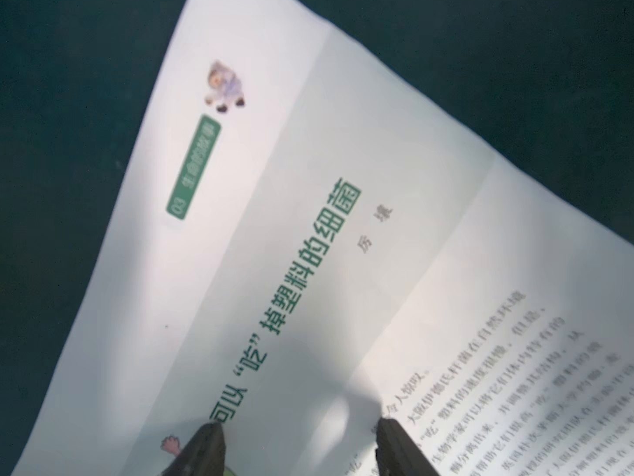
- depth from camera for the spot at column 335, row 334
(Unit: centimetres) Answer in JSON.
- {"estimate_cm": 9.2}
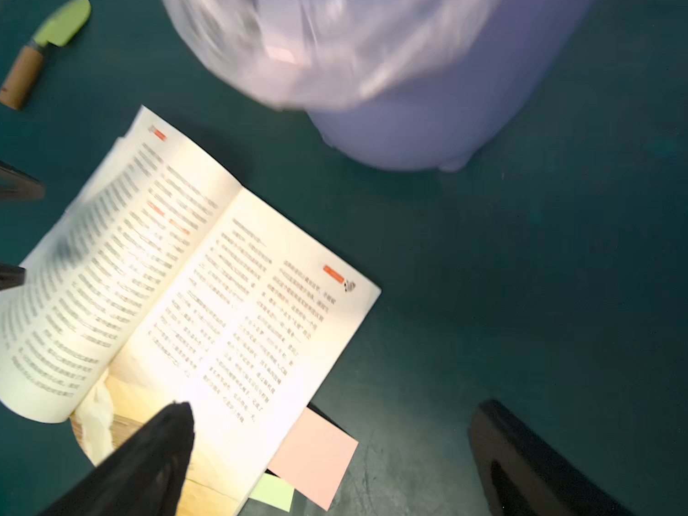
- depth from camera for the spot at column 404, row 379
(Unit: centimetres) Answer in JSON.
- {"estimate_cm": 25.7}
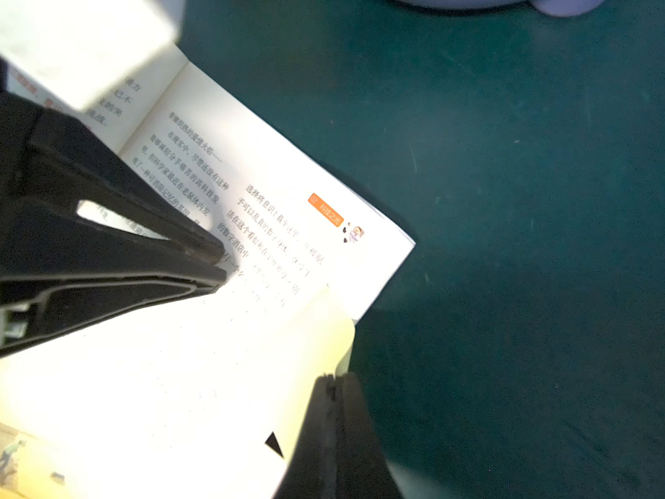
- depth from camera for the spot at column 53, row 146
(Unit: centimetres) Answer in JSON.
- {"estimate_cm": 9.2}
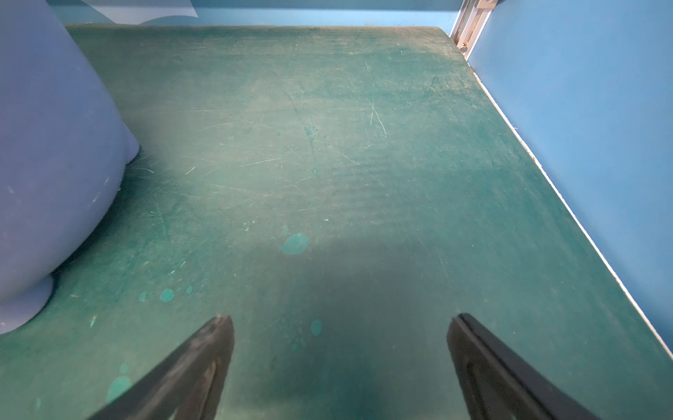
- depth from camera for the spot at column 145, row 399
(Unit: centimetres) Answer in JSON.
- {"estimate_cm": 6.2}
